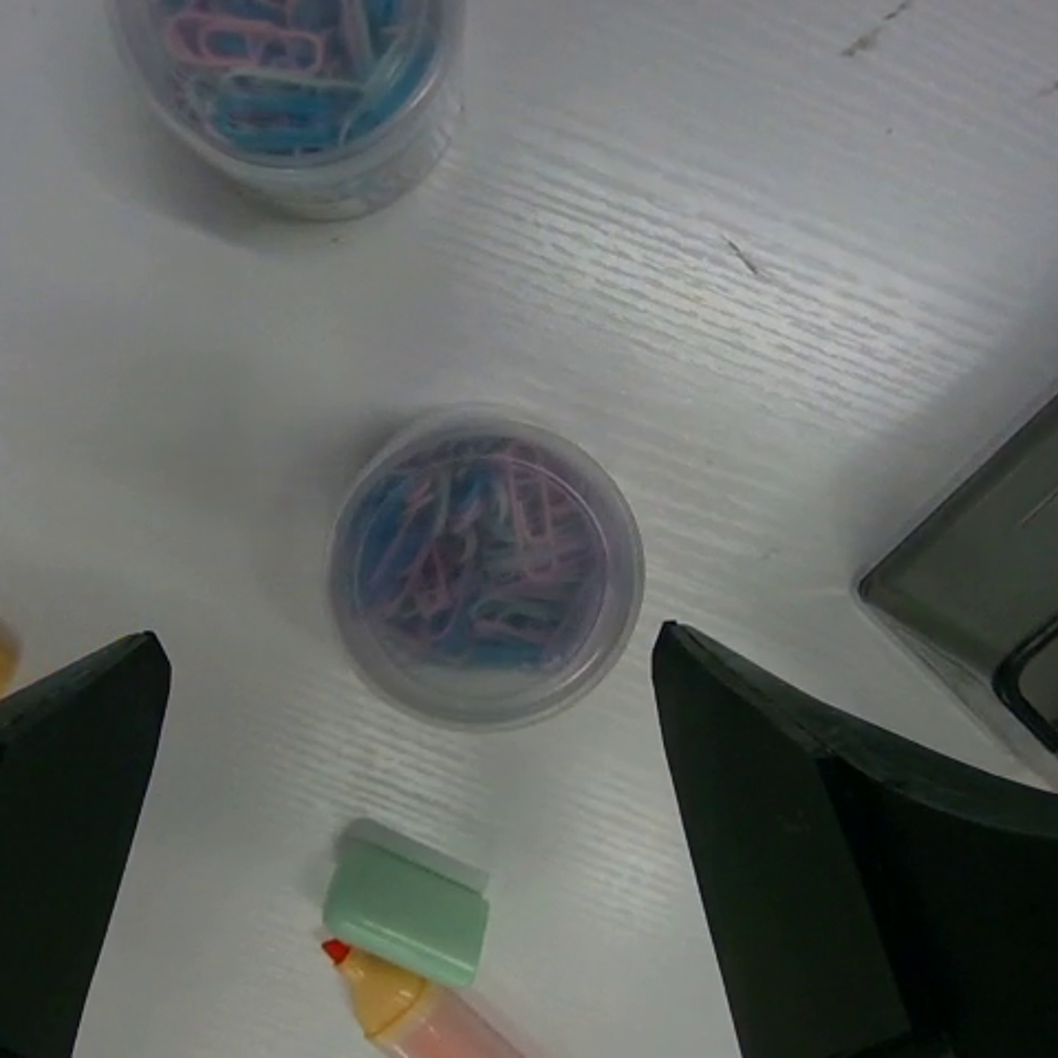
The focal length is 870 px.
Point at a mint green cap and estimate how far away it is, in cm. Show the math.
Pixel: (393, 909)
Edge pixels: (333, 881), (482, 947)
Size in the image = sqrt((482 - 333)**2 + (947 - 881)**2) = 163 px
Physical size ~ 4.1 cm
Depth = focal length * physical size / size in the image = 870 * 4.1 / 163 = 21.9 cm
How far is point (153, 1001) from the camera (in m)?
0.23
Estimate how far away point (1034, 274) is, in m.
0.20
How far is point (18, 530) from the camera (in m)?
0.21
